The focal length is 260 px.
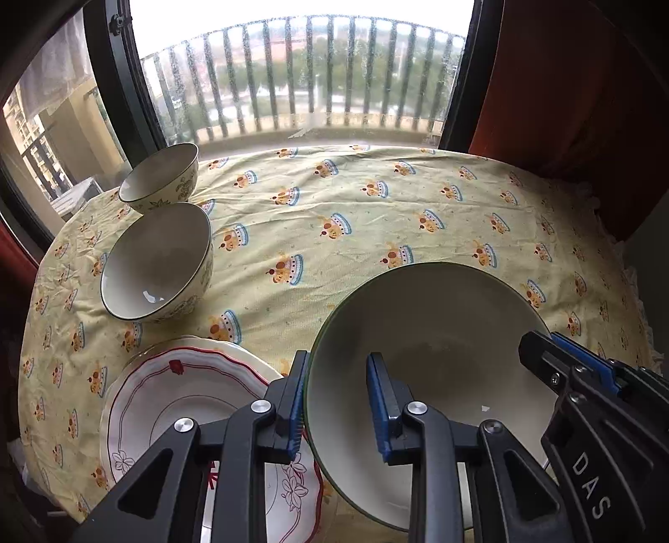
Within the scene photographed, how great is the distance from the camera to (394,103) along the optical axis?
5.148 ft

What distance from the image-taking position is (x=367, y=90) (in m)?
1.463

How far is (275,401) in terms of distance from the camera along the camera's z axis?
3.11 inches

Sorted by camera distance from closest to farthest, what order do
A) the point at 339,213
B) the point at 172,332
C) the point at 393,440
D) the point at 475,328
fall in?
the point at 393,440, the point at 475,328, the point at 172,332, the point at 339,213

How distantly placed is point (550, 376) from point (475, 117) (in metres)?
0.598

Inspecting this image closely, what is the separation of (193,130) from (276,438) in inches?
91.82

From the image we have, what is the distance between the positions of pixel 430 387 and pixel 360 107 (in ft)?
6.847

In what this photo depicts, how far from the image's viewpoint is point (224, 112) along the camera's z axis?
1490mm

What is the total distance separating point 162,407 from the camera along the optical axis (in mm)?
156

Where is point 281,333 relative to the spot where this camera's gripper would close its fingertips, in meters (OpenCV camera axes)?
(-0.049, 0.002, 0.091)

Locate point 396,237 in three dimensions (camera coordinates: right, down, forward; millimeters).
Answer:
(66, -61, 279)

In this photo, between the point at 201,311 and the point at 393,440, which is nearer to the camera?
the point at 393,440

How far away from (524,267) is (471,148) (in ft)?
1.075

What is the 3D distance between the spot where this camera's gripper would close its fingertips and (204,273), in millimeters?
129

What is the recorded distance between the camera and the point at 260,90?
138.6 centimetres

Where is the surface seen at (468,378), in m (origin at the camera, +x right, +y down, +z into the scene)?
(0.073, 0.048, 0.124)

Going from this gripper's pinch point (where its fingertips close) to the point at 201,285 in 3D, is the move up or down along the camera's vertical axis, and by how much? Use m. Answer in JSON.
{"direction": "up", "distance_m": 0.040}

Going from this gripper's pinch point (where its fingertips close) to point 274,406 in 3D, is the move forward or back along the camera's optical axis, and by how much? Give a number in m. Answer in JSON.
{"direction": "back", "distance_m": 0.055}

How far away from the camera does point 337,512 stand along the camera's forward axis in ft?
0.422

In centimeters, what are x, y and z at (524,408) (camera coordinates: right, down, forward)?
(9.8, 6.1, 9.8)

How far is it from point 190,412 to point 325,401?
13.7 centimetres

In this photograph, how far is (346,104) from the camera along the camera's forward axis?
5.174 ft

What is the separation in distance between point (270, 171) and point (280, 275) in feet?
0.615

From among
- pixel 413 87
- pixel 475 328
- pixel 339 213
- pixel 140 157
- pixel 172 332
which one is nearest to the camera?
pixel 475 328

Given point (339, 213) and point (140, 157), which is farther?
point (140, 157)

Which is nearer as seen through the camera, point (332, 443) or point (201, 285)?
point (332, 443)

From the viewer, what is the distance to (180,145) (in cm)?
28.1
